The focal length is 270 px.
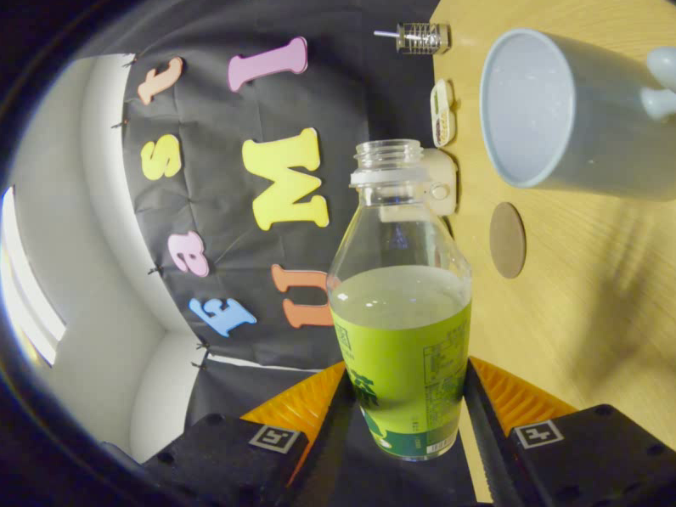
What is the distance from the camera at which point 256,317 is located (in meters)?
1.12

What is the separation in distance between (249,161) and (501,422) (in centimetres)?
91.7

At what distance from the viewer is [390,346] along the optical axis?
0.09 metres

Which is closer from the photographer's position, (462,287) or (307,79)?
(462,287)

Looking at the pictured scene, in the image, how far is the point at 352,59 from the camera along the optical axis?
0.59m

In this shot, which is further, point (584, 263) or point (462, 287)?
point (584, 263)

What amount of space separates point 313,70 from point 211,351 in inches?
61.31

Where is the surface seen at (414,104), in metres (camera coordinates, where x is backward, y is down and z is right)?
(-0.624, -0.469, 0.180)

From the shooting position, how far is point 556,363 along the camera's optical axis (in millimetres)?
165

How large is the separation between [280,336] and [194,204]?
72.3 centimetres

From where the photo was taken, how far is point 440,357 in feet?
0.30

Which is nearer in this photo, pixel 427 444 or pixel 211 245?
pixel 427 444

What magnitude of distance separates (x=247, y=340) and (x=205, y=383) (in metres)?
0.41

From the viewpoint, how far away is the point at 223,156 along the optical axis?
32.49 inches

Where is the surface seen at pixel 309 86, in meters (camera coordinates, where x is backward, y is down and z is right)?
(-0.660, -0.553, -0.123)

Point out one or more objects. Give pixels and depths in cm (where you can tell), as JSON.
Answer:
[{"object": "bottle", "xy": [400, 311], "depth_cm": 8.9}, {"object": "cup", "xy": [590, 120]}]

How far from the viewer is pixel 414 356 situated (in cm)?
9.1

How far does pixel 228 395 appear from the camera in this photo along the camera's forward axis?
1079mm
